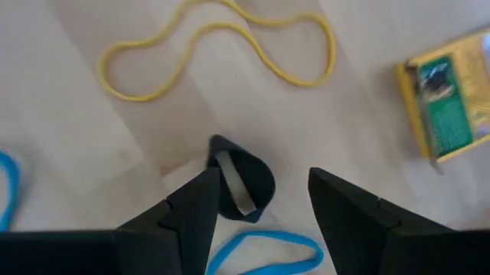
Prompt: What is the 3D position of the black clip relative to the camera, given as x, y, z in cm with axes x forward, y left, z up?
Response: (15.5, 0.3, -3.2)

